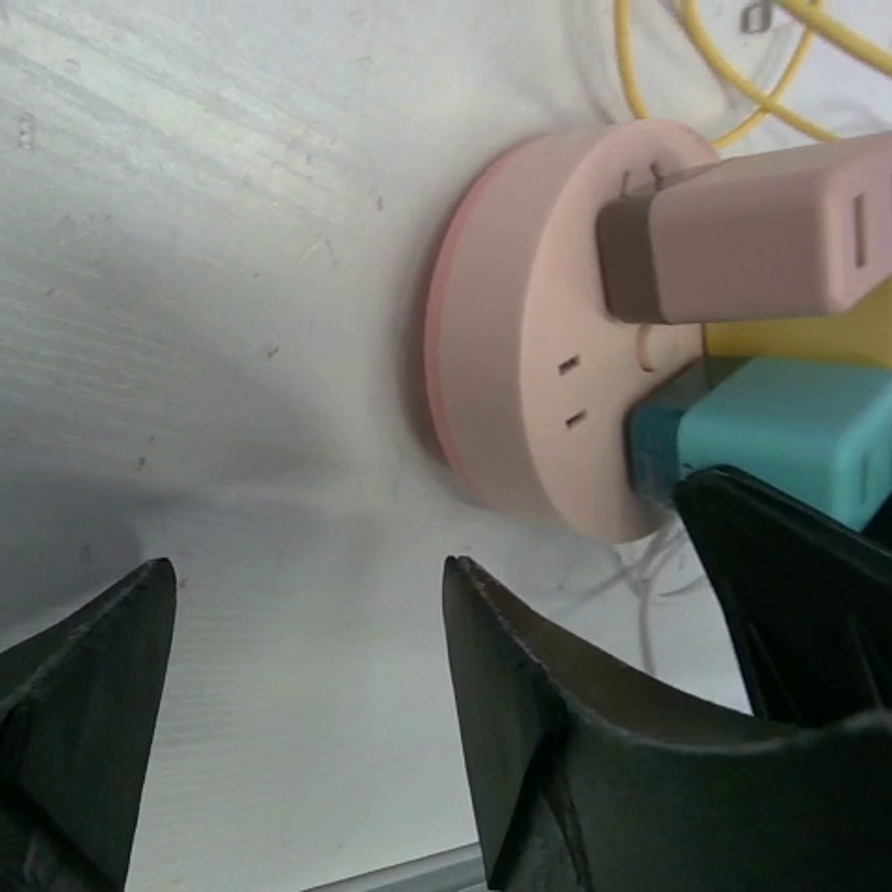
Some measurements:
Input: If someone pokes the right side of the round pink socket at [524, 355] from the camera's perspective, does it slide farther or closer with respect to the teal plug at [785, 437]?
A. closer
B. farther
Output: B
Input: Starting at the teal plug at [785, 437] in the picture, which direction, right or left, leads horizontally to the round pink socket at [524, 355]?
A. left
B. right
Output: A
